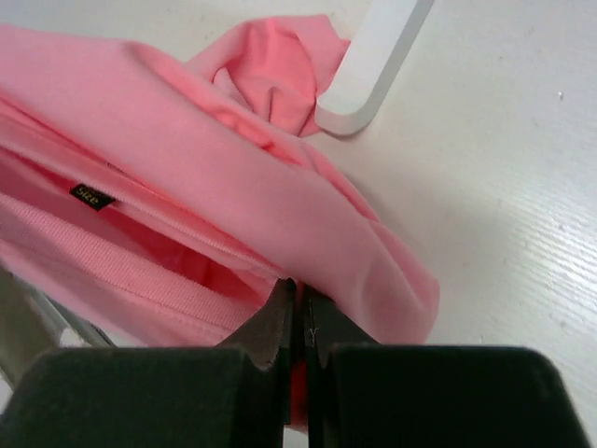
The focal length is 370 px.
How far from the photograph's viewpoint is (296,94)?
10.03 inches

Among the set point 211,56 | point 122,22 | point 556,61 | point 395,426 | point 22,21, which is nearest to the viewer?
point 395,426

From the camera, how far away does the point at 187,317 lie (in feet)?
0.416

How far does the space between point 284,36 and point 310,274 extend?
0.205m

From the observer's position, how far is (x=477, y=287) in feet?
0.685

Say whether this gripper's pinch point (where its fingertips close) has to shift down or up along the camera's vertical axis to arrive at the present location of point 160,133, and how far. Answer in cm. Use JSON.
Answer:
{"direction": "up", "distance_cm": 5.6}

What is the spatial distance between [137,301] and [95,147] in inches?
2.30

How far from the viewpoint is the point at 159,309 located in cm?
12.7

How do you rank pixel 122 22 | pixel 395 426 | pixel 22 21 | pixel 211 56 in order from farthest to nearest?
pixel 22 21, pixel 122 22, pixel 211 56, pixel 395 426

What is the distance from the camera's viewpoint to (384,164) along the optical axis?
0.775 feet

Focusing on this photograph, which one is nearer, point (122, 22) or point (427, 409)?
point (427, 409)

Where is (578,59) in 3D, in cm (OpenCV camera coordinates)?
(14.7, -8.8, 19.0)

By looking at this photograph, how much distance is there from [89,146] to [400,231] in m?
0.173

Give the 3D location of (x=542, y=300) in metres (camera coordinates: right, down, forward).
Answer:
(0.130, 0.039, 0.194)

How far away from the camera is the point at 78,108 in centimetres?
13.5

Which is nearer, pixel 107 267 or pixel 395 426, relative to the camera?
pixel 395 426

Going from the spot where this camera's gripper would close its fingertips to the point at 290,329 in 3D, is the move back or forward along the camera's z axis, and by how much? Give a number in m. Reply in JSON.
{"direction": "back", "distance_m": 0.056}

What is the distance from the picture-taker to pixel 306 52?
25.2 cm

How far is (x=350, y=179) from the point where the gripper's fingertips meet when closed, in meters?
0.118

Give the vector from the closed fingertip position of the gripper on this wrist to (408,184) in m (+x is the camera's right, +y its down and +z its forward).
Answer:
(0.069, -0.050, 0.081)

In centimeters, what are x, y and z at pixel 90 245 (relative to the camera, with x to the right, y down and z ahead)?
(-7.3, 0.7, 12.8)

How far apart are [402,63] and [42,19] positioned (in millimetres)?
437

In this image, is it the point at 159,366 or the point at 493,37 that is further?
the point at 493,37

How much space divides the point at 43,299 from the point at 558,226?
0.470 m

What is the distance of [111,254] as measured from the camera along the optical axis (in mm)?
128

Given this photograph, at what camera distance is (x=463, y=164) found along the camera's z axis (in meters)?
0.215

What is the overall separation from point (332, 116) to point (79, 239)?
0.520 ft
